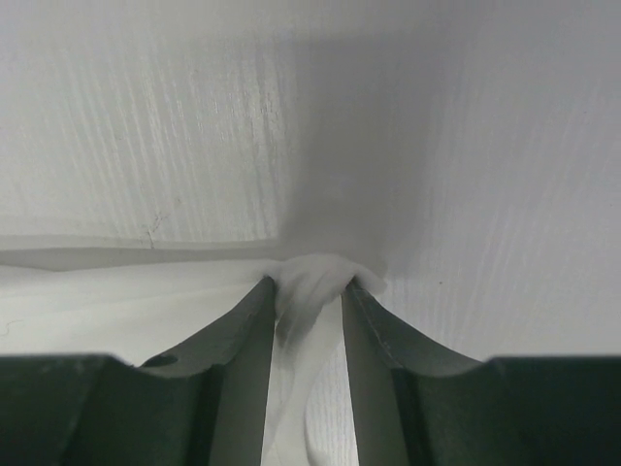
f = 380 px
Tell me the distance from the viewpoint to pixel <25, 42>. 11.9 cm.
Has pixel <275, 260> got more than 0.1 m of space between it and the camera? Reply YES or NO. YES.
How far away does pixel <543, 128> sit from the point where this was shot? 11.1 cm.
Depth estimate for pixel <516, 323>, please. 14.9 cm.
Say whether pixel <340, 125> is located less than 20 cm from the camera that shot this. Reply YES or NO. YES.
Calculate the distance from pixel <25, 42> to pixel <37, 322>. 13.1 cm.
